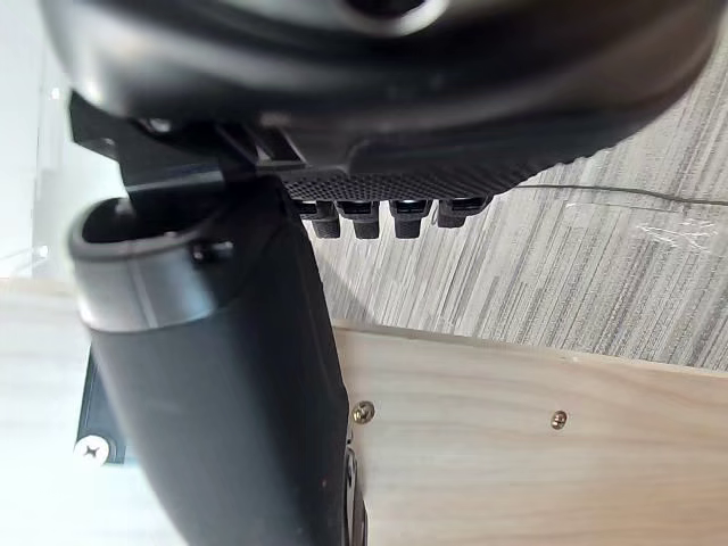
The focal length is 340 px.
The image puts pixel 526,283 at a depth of 0.962 m.
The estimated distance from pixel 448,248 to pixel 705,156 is 0.678 m.
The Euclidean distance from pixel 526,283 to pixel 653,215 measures 0.320 m.
